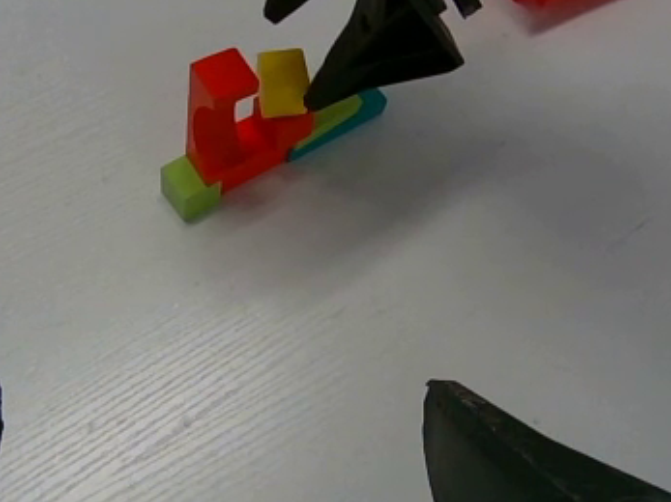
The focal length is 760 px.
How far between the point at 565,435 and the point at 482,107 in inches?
8.47

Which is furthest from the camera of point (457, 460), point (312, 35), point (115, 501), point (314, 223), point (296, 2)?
point (312, 35)

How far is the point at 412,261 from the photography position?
0.450 meters

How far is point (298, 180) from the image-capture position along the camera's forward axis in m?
0.460

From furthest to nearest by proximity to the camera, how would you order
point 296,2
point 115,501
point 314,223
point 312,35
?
1. point 312,35
2. point 314,223
3. point 296,2
4. point 115,501

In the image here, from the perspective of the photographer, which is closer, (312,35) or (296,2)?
(296,2)

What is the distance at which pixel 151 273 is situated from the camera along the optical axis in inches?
16.29

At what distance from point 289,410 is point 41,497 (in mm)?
132

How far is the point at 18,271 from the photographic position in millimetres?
398

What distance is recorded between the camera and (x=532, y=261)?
0.466 metres

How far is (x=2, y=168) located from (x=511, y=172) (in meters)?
0.308

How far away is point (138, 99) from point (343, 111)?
12.6cm

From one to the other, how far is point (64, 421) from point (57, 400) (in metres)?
0.012

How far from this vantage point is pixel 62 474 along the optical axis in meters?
0.354

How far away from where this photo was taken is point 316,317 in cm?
42.1

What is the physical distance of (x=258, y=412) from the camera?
0.390 metres

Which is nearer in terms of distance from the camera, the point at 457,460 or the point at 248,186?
the point at 457,460

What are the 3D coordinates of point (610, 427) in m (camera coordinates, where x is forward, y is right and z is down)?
(0.426, 0.148, 0.097)

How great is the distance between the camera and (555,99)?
52.8cm

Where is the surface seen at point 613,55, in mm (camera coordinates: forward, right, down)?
(556, 187, -132)

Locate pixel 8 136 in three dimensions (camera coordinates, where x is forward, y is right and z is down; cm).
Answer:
(43.5, -19.3, -6.9)

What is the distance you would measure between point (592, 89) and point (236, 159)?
0.258 meters

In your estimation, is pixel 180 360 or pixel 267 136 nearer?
pixel 180 360
